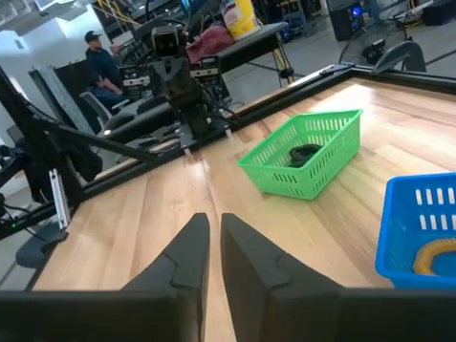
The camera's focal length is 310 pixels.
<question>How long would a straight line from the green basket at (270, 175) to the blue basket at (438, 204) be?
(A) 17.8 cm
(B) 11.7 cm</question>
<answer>(A)</answer>
